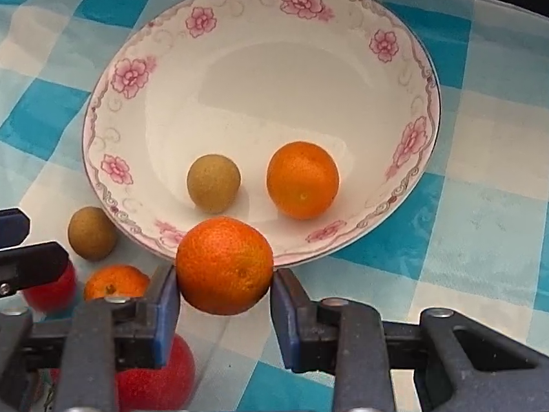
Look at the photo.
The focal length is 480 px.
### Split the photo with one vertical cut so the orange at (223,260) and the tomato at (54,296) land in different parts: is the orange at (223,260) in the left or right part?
Right.

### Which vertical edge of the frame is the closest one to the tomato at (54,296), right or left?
Left.

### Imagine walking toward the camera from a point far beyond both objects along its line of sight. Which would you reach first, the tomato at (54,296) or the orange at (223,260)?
The tomato.

